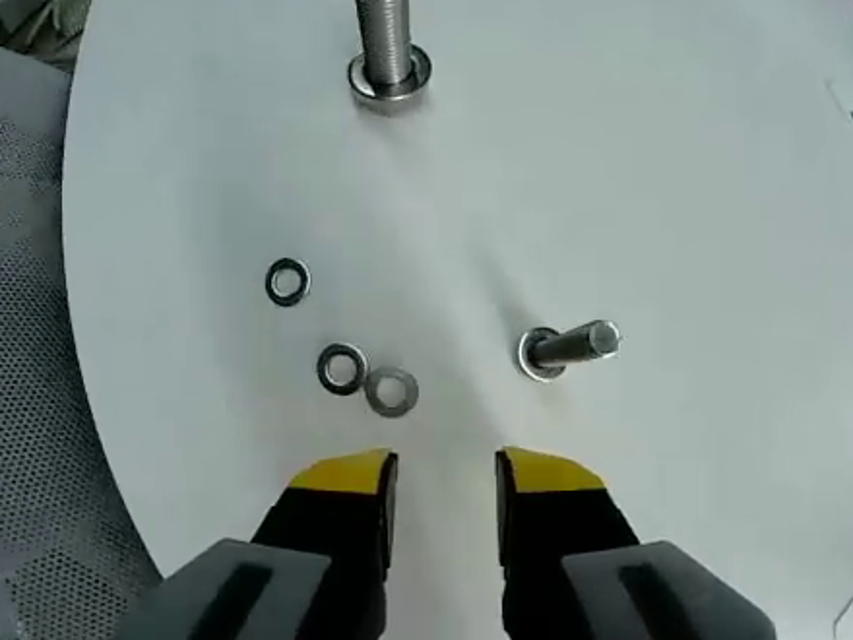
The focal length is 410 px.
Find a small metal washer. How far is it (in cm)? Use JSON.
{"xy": [379, 375], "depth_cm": 14.7}
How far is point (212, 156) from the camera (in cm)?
17.2
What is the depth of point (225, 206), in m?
0.165
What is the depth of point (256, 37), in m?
0.194
